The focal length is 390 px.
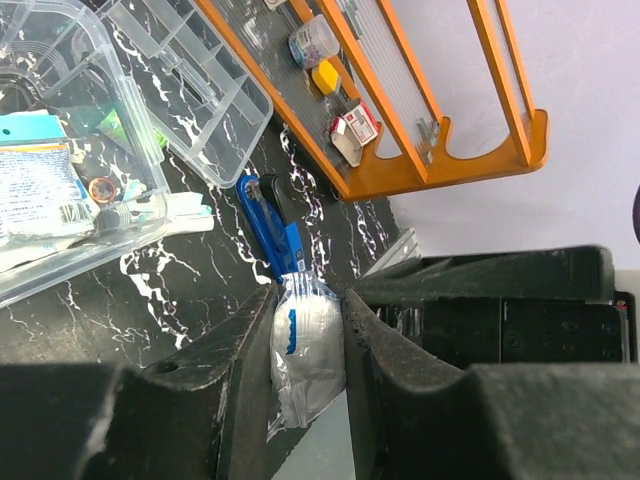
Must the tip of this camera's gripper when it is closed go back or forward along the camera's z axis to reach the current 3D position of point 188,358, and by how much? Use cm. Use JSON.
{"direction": "back", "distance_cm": 7.1}

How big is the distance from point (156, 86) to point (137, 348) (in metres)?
0.27

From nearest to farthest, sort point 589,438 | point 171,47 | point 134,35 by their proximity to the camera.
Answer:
point 589,438 < point 134,35 < point 171,47

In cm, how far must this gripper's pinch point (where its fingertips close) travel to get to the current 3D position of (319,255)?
46.4

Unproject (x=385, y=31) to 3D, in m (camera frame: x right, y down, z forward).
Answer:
(0.094, -0.275, 0.506)

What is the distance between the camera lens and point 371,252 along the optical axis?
734 mm

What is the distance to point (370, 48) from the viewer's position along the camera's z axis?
482 mm

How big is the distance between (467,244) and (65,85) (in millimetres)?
734

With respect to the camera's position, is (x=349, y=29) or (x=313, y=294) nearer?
(x=313, y=294)

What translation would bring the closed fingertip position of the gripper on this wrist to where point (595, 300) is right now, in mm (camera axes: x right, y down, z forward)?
(114, 4, 5)

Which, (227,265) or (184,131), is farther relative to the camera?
(227,265)

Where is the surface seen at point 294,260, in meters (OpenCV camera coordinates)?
(-0.024, 0.023, 0.508)

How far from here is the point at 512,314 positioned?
0.623 feet

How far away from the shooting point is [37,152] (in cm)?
29.5

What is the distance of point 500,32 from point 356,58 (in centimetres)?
16.4

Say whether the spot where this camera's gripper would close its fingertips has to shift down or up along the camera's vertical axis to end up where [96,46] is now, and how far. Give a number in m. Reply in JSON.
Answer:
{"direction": "up", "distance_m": 0.150}

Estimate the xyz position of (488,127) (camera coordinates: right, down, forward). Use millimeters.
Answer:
(311, -205, 691)

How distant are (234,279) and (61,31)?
29.8cm

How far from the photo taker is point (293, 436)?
0.54 m

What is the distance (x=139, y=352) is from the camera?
0.38m

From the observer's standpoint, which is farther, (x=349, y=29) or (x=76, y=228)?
(x=349, y=29)

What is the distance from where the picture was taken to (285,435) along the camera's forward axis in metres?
0.53

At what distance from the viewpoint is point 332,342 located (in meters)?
0.12

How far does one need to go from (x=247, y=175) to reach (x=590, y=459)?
494mm

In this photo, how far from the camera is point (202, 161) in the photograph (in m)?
0.44

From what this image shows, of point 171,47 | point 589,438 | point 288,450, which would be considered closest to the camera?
point 589,438
